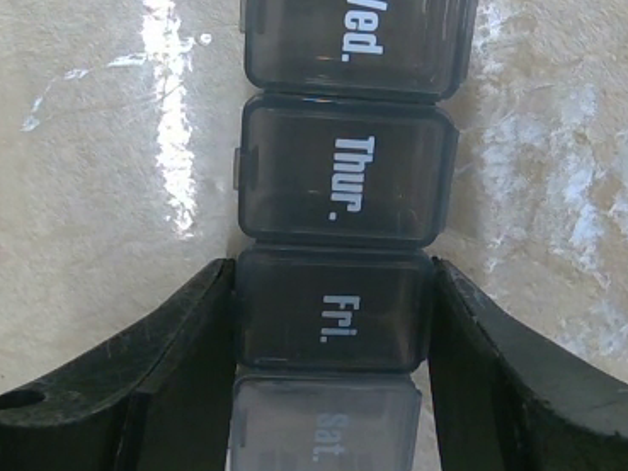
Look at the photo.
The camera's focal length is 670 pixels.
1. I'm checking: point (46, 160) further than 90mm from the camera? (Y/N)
Y
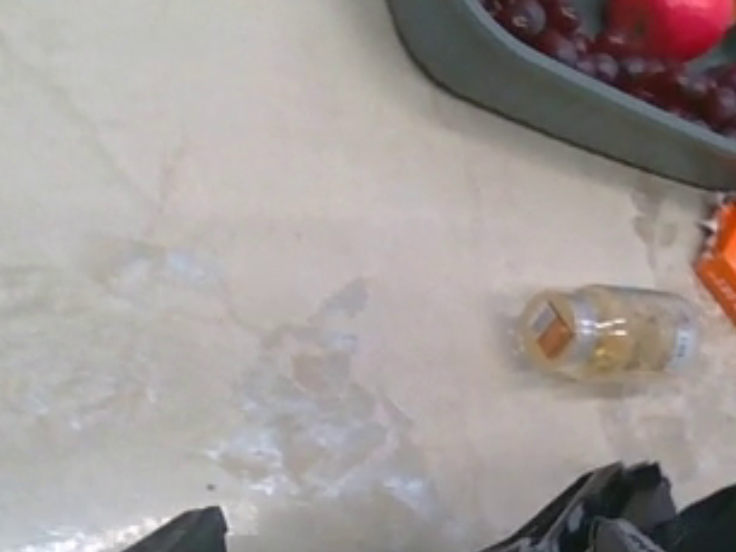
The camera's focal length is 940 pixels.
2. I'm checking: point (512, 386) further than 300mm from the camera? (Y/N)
Y
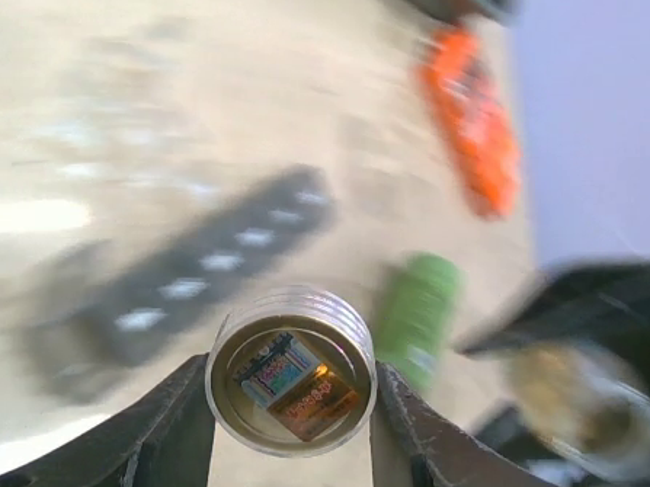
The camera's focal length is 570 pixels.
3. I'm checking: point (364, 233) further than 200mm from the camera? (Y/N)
Y
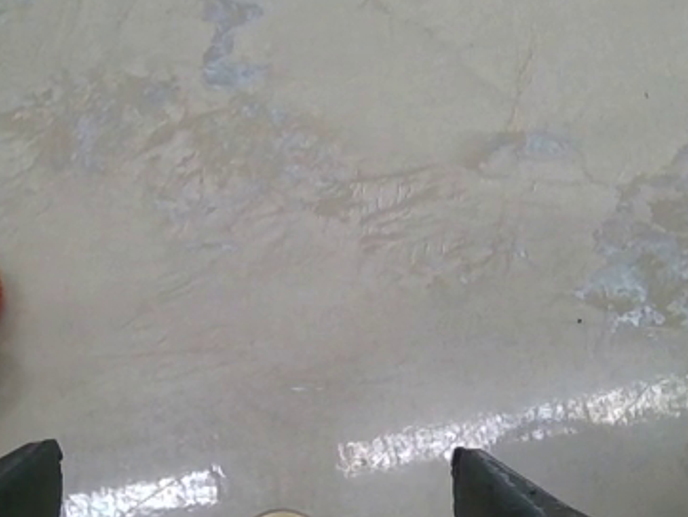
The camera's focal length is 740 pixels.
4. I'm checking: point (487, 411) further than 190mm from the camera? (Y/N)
Y
